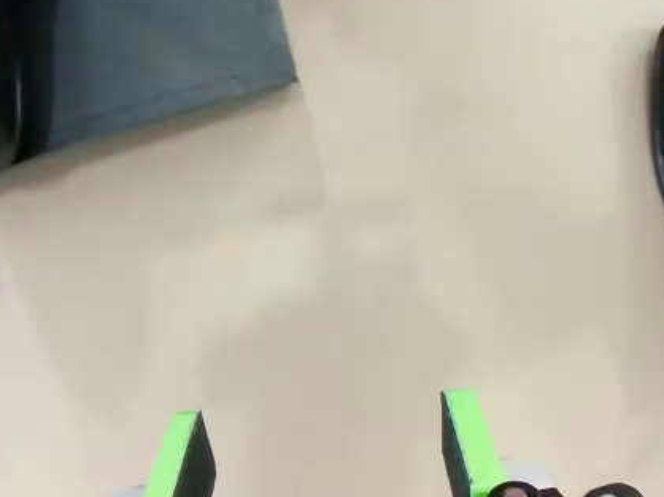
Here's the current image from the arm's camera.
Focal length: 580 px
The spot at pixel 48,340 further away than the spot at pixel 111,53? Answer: Yes
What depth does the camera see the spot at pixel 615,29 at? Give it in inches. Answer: About 14.2 in
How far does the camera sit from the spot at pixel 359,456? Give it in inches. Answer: About 13.8 in
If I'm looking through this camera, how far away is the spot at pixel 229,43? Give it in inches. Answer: About 11.3 in
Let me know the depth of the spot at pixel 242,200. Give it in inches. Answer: About 13.9 in
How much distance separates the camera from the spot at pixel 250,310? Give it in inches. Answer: About 13.8 in
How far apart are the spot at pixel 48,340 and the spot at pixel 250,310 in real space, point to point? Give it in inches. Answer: About 5.5 in
